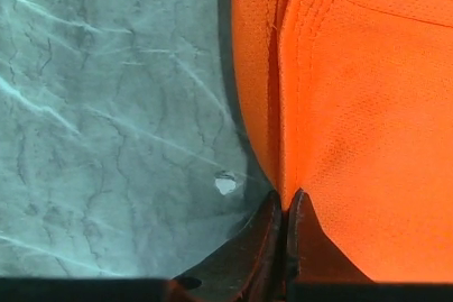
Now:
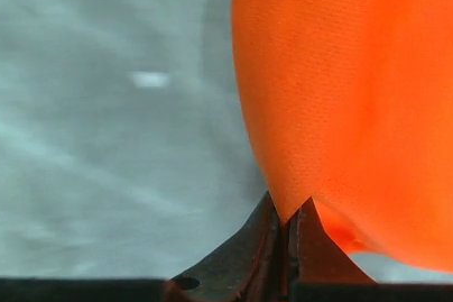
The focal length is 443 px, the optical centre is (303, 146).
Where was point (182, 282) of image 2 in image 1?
on the gripper
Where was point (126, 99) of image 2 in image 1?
[203, 206]
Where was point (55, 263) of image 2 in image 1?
out of view
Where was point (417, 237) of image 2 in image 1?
out of view
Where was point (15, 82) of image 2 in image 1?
[79, 197]
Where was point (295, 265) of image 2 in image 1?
on the gripper
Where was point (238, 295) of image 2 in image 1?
on the gripper
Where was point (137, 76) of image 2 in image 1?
[217, 182]
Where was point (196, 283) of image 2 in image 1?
on the gripper
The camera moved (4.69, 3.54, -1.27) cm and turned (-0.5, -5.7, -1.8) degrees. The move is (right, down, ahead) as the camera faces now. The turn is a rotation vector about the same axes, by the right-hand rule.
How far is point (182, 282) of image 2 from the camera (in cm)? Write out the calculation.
Match in image 1: it moves with the camera, so can't triangulate
Estimated depth: about 7.5 cm
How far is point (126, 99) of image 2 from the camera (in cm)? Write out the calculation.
Match in image 1: (203, 206)
Lens distortion: small
With the camera's turn undone = (203, 206) rotated by (0.5, 5.7, 1.8) degrees = (247, 199)
Disparity in x = 247 - 126 = 121 px
Pixels from centre = 247 - 303 = -56 px
Depth = (focal length * move right - pixels from centre * move ahead) / disparity = (443 * 4.69 - (-56) * (-1.27)) / 121 = (2077.67 - 71.12) / 121 = 2006.55 / 121 = 16.6 cm
